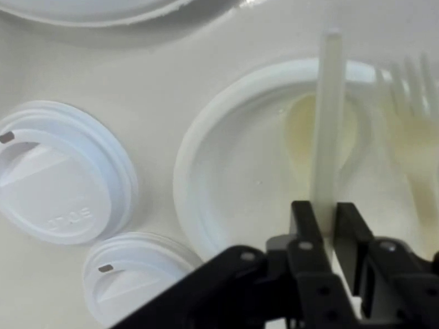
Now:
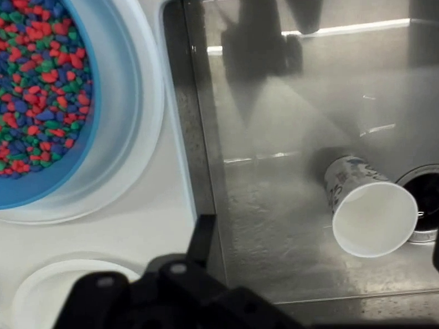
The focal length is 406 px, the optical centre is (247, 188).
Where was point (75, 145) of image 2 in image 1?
out of view
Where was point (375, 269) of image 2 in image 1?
out of view
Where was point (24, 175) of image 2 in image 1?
out of view
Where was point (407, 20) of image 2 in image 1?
out of view
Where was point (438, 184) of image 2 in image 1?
out of view
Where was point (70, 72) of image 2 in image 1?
out of view
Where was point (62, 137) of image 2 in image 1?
out of view
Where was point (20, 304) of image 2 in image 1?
[186, 191]
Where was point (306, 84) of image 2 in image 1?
out of view
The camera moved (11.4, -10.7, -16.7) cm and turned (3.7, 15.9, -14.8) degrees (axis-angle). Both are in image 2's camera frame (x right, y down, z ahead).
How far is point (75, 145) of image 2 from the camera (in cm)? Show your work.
Match in image 1: out of view, so can't triangulate
Depth by eye: about 27.0 cm
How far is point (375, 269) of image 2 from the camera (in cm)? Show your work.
Match in image 1: out of view, so can't triangulate
Depth by eye: about 58.1 cm
